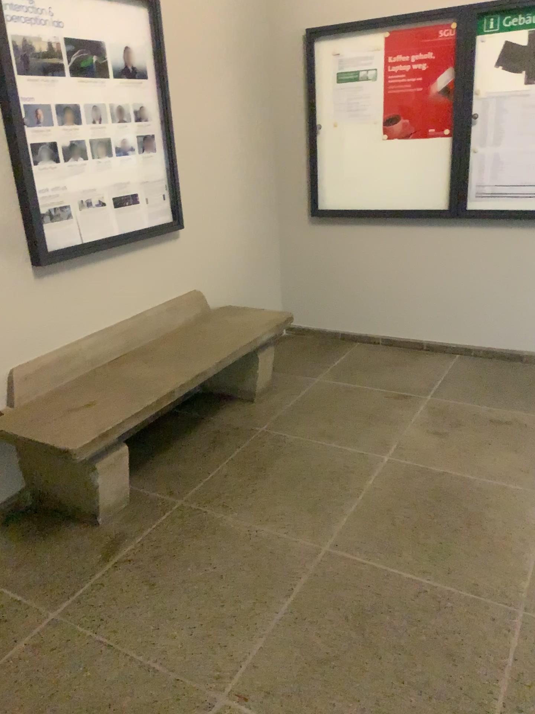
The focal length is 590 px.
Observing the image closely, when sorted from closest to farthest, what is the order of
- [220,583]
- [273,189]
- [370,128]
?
[220,583] → [370,128] → [273,189]

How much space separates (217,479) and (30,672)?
1.10 m

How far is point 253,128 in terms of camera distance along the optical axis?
3818 millimetres

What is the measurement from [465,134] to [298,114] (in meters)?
1.11

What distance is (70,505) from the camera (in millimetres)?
2480

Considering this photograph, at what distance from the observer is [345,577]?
2037mm

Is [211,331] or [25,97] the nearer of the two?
[25,97]

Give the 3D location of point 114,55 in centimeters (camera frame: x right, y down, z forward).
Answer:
(-70, -135, 272)

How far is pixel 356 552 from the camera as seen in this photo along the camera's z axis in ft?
7.05

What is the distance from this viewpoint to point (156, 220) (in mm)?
3121

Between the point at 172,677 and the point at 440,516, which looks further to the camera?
the point at 440,516

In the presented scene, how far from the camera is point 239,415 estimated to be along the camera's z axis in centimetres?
322

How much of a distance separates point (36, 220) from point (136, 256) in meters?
0.65

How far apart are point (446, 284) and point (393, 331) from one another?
0.50 m

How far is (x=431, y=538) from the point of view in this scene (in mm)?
2191

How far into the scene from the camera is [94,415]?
233 cm

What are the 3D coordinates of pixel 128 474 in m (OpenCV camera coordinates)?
(-0.64, 0.58, 2.73)

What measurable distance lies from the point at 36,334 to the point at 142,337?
0.61 metres

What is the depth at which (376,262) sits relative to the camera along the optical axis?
3.94m

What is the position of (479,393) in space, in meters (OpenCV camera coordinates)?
(1.19, 0.25, 3.30)

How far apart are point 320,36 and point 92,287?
2.16 m

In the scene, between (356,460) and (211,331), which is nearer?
(356,460)

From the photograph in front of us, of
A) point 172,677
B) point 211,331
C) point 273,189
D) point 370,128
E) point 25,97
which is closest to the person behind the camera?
point 172,677
